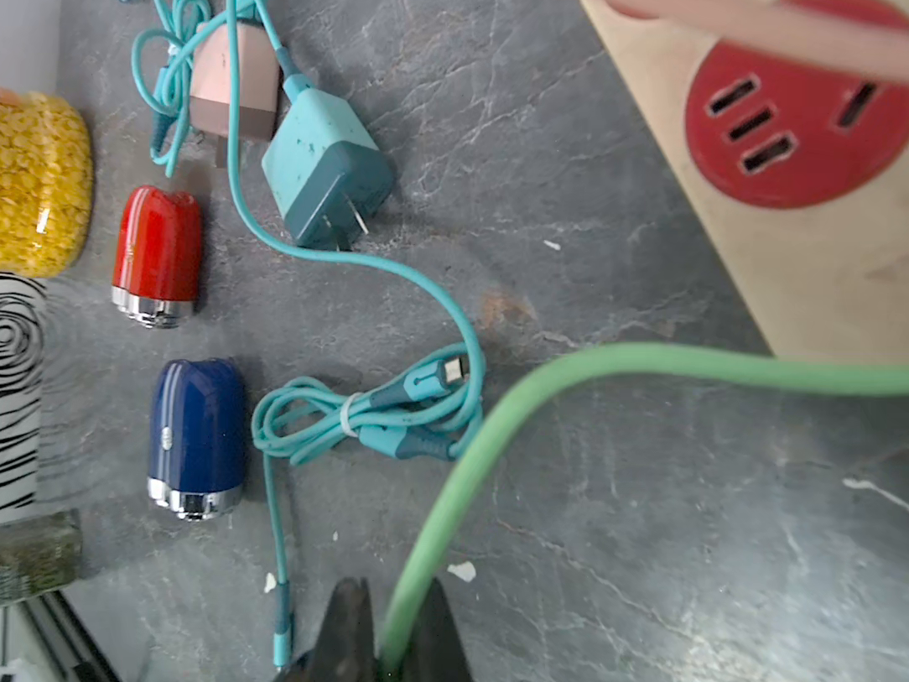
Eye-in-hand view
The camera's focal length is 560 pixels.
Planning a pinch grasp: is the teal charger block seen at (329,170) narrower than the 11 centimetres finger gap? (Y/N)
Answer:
Y
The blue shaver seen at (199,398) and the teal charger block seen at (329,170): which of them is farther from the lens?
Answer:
The blue shaver
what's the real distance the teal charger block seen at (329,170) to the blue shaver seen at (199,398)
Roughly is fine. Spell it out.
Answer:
Thirteen centimetres
